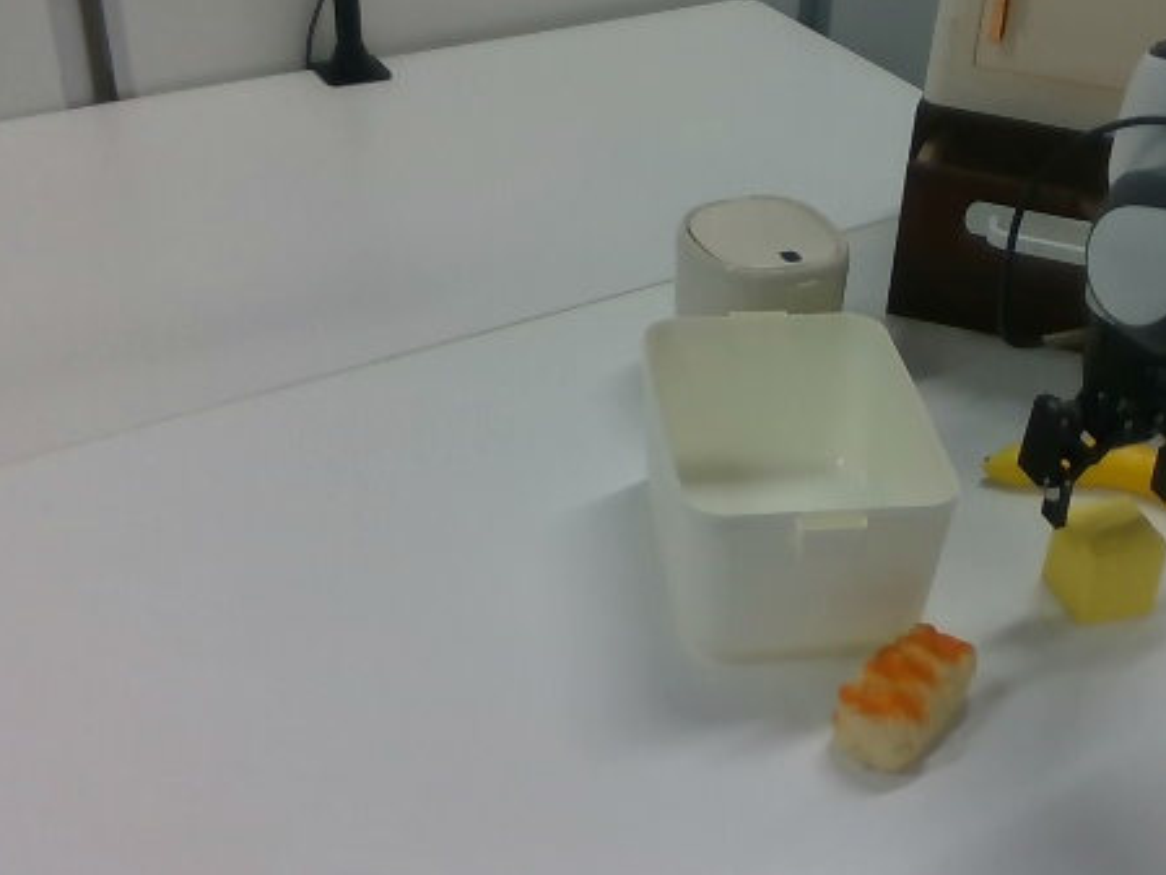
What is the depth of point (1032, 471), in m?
1.066
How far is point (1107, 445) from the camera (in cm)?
106.1
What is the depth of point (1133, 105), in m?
0.940
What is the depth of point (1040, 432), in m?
1.055
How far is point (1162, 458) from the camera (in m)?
1.128
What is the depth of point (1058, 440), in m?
1.046
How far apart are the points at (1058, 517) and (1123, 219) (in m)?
0.304
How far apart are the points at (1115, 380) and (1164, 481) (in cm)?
13.8
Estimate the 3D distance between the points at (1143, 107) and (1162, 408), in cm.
22.6
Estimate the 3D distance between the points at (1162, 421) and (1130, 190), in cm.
26.0
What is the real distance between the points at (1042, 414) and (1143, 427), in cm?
7.7
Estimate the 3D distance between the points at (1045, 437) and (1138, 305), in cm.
21.3
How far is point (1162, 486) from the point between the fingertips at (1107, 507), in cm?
4.5
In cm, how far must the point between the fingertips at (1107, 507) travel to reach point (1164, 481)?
4.6
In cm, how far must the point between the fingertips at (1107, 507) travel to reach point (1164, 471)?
4.9
